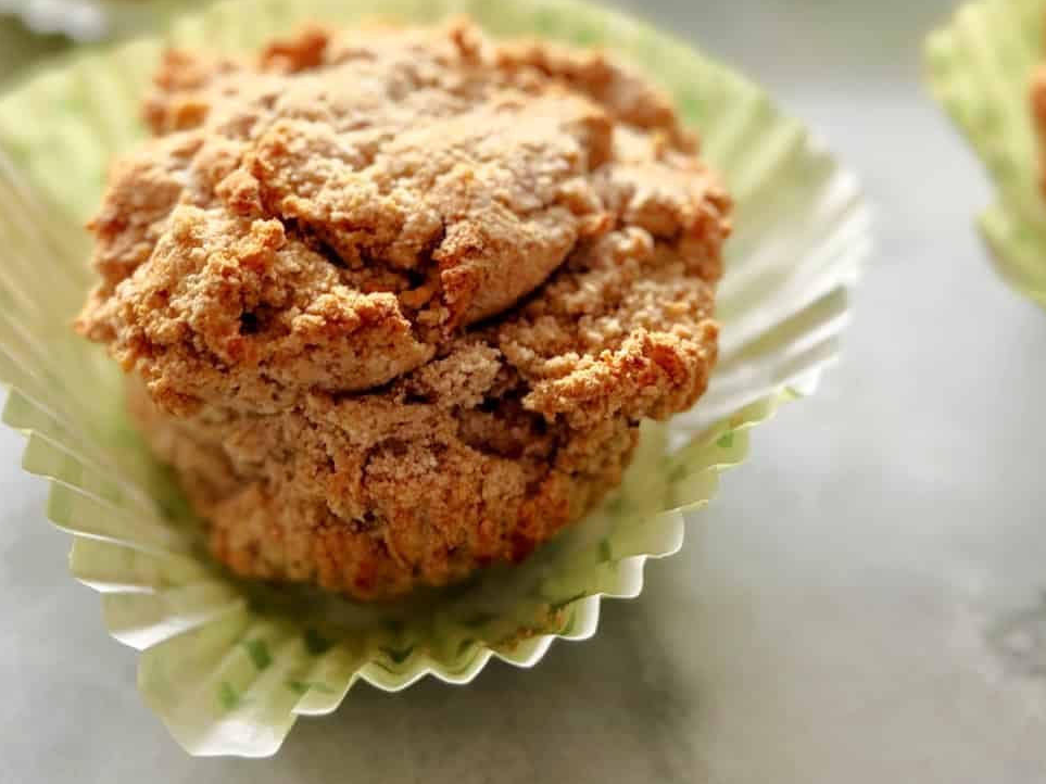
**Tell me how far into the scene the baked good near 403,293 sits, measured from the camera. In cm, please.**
29.1 cm

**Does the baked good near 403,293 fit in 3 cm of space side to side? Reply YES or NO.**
NO

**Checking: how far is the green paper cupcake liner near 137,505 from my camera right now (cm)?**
30.6 cm

